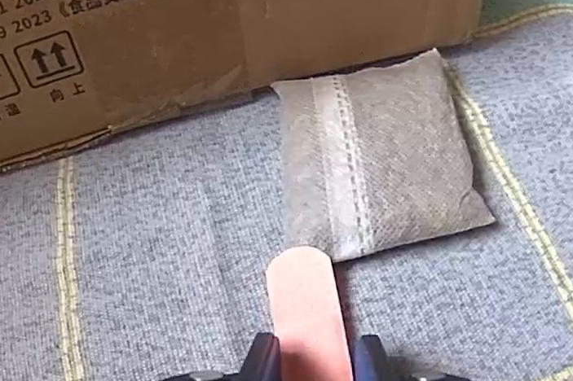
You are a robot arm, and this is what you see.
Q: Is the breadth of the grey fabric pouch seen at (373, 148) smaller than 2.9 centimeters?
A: no
